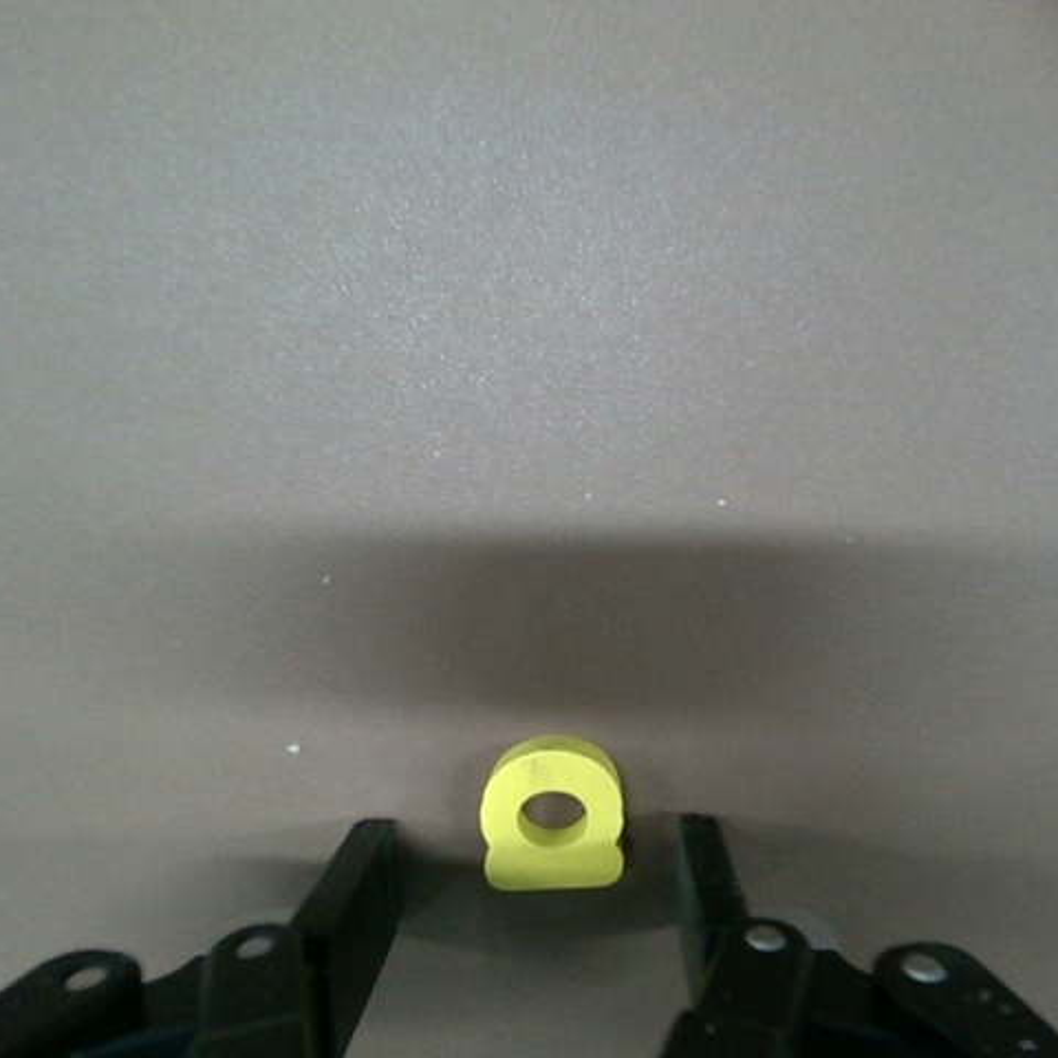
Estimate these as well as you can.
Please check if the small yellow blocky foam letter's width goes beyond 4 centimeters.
No.
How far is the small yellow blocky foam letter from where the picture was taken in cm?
About 14.7 centimeters.
